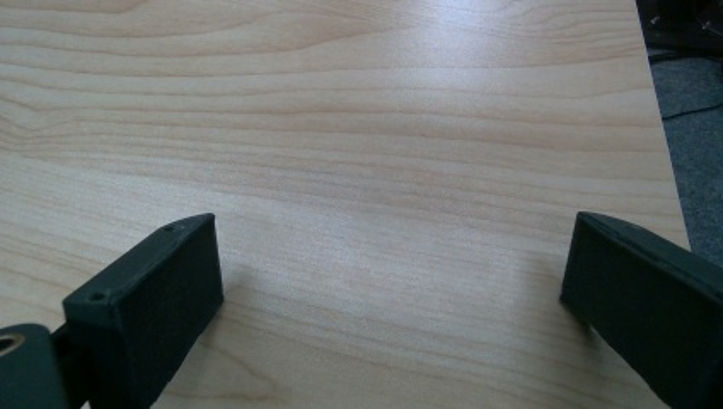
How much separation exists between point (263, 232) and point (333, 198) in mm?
22

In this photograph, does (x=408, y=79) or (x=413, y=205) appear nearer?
(x=413, y=205)

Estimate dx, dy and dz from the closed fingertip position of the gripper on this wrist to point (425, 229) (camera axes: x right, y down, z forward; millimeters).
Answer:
(9, 1, -8)

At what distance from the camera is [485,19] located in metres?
0.145

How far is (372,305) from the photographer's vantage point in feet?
0.312

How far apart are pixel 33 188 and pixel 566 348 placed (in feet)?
0.514

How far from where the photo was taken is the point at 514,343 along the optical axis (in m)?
0.090

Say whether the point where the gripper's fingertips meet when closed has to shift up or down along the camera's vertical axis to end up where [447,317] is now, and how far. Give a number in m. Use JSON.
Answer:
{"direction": "down", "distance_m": 0.022}

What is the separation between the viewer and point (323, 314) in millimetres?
94

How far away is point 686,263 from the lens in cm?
6.1

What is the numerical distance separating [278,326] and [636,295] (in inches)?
3.01

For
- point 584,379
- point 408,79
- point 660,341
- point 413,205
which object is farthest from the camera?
point 408,79

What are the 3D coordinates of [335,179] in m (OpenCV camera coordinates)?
(-0.008, -0.007, 0.113)

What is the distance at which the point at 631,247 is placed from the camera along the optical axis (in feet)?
0.219

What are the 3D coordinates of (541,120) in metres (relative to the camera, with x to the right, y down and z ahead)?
(0.060, -0.028, 0.122)

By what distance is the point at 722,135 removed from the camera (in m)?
1.004

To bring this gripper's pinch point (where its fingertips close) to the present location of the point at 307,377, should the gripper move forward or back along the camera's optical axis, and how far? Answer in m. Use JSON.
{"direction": "back", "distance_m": 0.025}

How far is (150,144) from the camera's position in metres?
0.119

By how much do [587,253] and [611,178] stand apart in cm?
4.9

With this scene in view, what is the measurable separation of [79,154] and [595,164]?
16.3 centimetres

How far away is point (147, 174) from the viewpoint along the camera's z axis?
0.374 ft

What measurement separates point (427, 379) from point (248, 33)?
0.444ft

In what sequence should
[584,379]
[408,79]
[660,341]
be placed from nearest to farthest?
[660,341]
[584,379]
[408,79]

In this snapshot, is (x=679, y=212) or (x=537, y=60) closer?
(x=679, y=212)

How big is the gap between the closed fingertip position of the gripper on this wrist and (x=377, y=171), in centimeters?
1.7

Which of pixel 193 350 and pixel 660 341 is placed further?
pixel 193 350

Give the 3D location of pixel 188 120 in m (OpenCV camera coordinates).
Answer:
(-0.058, -0.028, 0.124)
